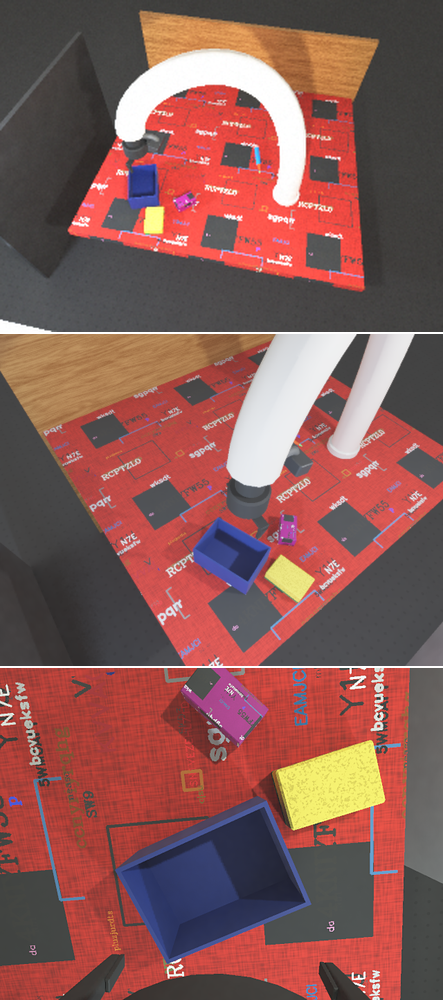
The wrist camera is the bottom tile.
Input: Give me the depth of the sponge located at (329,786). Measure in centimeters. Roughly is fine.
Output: 25
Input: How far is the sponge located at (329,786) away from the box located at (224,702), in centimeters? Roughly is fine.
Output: 11
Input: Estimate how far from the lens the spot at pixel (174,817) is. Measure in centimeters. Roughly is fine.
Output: 29
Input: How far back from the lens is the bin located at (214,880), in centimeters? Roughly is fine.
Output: 29
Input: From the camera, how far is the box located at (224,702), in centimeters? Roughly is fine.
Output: 24
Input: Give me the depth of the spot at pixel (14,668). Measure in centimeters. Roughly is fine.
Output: 26
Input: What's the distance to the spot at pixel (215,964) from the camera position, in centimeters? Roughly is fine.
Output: 32
